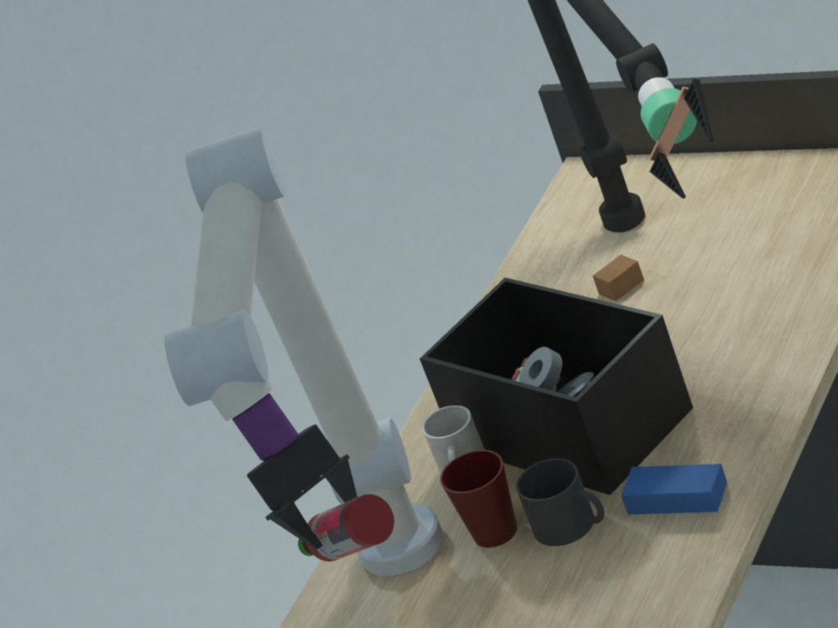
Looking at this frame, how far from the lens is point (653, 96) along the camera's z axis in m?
3.71

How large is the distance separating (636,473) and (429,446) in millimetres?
310

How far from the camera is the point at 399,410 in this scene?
566.5 cm

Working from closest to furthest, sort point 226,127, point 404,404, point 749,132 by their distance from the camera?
1. point 749,132
2. point 404,404
3. point 226,127

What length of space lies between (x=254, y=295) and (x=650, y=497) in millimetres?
2727

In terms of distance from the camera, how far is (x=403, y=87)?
6.82 metres

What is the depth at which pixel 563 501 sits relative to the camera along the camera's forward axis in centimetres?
359.7

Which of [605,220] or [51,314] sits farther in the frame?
[51,314]

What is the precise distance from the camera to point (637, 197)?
4221 millimetres

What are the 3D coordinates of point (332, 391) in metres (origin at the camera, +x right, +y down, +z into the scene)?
(-0.115, 0.103, 3.524)

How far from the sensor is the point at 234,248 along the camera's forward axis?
128.05 inches

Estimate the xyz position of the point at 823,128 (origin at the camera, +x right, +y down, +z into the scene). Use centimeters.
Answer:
(64.2, -29.4, 420.3)

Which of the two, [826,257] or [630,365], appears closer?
[630,365]

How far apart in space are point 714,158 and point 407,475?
3.153 ft

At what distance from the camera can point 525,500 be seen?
360.8 centimetres

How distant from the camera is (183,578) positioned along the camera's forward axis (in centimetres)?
542.7

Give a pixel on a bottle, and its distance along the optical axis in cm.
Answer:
[350,527], 316.7 cm

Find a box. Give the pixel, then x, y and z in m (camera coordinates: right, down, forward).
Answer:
(618, 277), at (0.305, -0.056, 4.056)

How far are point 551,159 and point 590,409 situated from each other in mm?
2720
